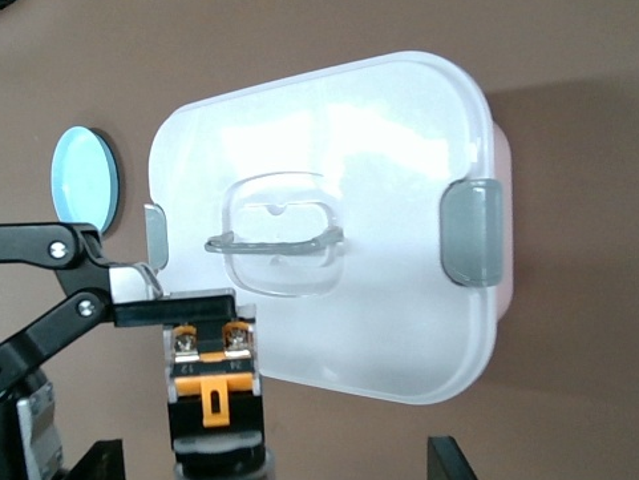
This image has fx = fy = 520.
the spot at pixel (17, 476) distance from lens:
18.0 cm.
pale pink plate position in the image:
Not in frame.
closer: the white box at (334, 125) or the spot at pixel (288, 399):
The white box at (334, 125).
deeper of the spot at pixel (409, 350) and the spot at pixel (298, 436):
The spot at pixel (298, 436).
